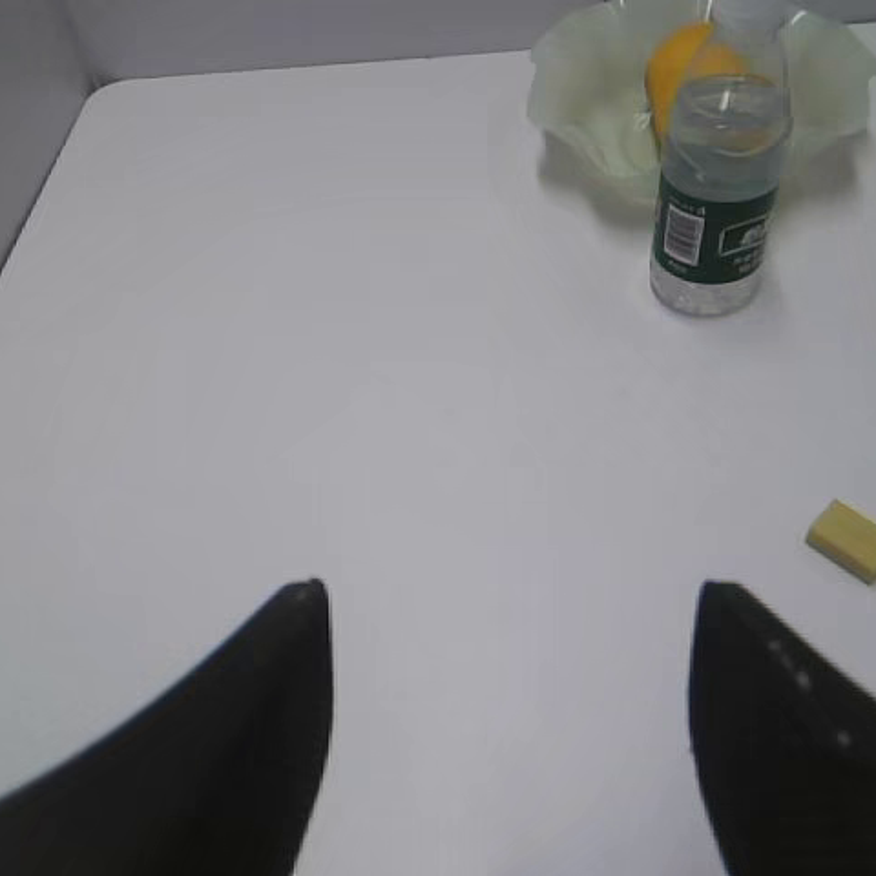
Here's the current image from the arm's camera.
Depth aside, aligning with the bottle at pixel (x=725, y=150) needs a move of 10.4 centimeters to the right and 3.7 centimeters up.
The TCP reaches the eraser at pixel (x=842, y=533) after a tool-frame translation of 14.7 centimeters to the right, 11.3 centimeters down and 24.1 centimeters forward.
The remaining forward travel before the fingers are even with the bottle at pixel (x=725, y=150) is 33.0 centimeters.
